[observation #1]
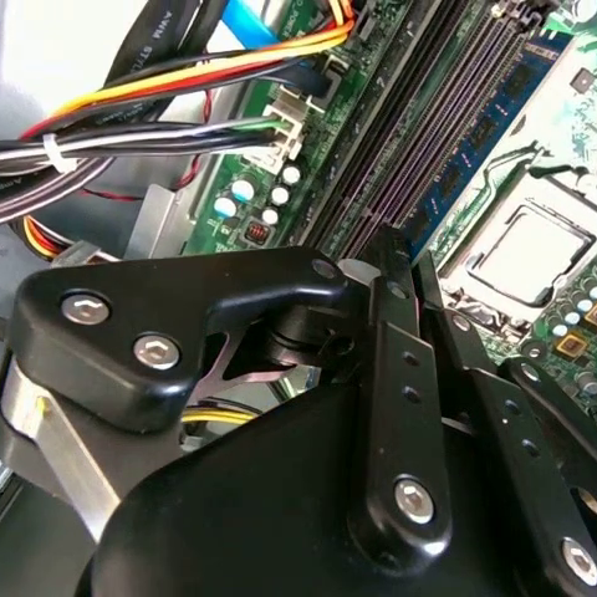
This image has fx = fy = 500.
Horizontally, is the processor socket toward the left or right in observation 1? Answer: right
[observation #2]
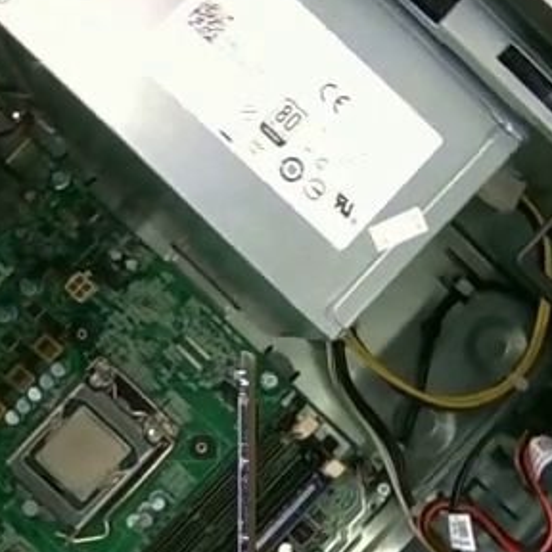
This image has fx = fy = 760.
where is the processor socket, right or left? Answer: left
